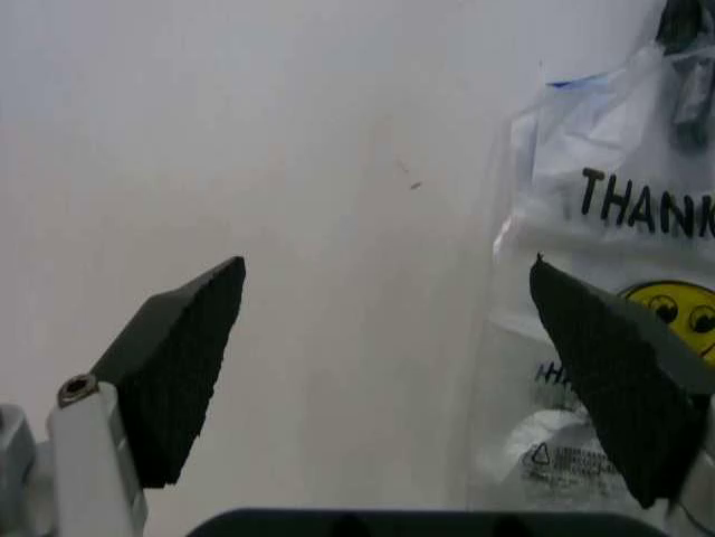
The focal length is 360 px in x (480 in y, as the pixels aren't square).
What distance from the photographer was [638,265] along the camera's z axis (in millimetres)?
320

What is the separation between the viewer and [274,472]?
435 mm

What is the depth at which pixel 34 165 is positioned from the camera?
1.278ft

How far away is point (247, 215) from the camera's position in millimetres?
388

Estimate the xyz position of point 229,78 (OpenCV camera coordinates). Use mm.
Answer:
(-127, -146, 366)

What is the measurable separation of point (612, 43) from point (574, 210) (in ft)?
0.432

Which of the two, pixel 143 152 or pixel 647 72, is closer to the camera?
pixel 647 72

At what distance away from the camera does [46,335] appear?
0.423m

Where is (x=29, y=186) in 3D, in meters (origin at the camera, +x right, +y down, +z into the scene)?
(-0.356, -0.070, 0.394)

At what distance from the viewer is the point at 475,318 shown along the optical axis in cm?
38.7

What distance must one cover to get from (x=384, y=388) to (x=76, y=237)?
0.367 m

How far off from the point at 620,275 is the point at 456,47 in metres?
0.219

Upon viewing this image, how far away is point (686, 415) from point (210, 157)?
0.394 m

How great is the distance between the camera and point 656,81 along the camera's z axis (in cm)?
31.6

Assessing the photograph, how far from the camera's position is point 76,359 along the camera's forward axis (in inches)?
16.77

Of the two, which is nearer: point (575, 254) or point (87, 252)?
point (575, 254)

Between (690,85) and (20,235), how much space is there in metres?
0.674

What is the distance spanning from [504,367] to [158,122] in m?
0.396

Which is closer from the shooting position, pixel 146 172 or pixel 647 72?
pixel 647 72

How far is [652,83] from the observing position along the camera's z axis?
31.6cm

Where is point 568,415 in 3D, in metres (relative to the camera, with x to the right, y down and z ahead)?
(0.199, 0.101, 0.337)
